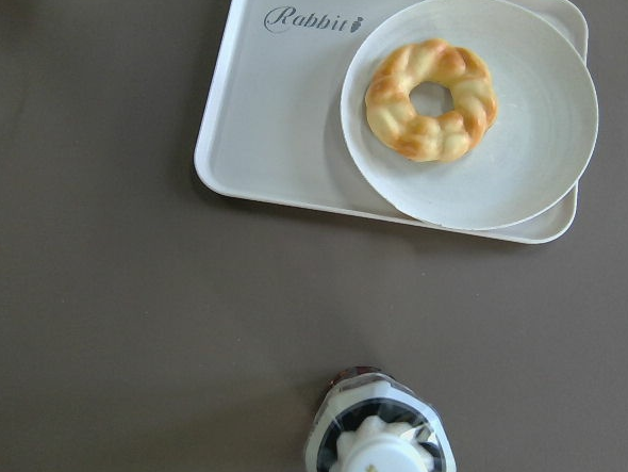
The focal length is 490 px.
Tell me if the spot at 175,121 is nearer to the camera than 20 centimeters. (Y/N) Answer: N
I'd like to know the distance between the spot at 218,299 and the spot at 133,175. Measure in cm. Answer: 13.1
Tell me the distance from the camera to the spot at 445,226. Measure in cm. Answer: 37.2
Say the depth of the spot at 83,233. Measure in cm. Answer: 41.1
From this vantage point, how far off is the spot at 218,299 in cm? Answer: 39.3
